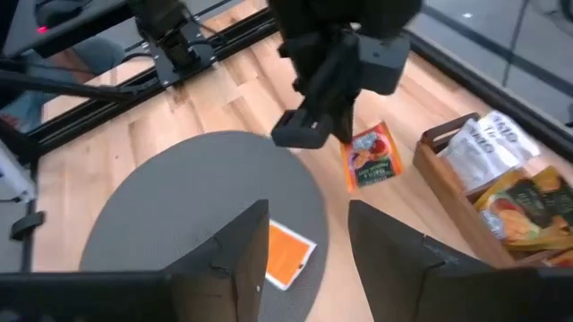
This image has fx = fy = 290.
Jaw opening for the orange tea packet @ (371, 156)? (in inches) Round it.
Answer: 3
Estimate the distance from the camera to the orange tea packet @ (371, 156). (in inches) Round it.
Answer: 14
